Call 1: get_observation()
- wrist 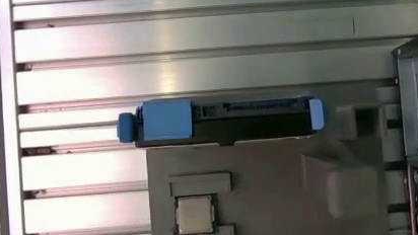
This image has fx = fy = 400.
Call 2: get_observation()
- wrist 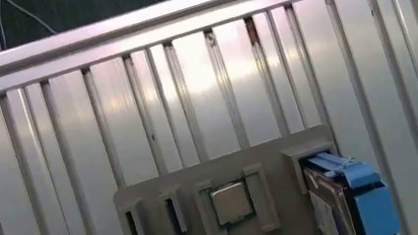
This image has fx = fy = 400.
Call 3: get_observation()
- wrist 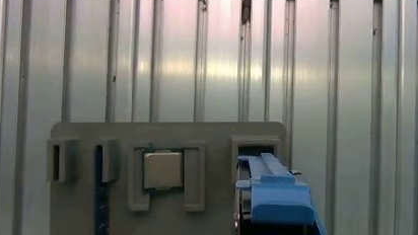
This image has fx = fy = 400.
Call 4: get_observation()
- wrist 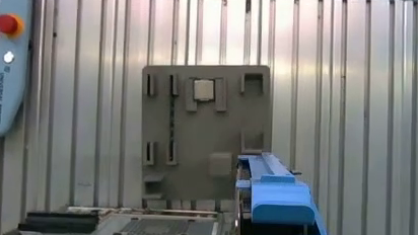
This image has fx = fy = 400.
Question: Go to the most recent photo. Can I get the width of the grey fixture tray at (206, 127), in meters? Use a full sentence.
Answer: Width-wise, the grey fixture tray at (206, 127) comes in at 0.209 meters.

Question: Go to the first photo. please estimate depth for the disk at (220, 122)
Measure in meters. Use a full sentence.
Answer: By my estimate, the disk at (220, 122) is 0.223 meters from the camera.

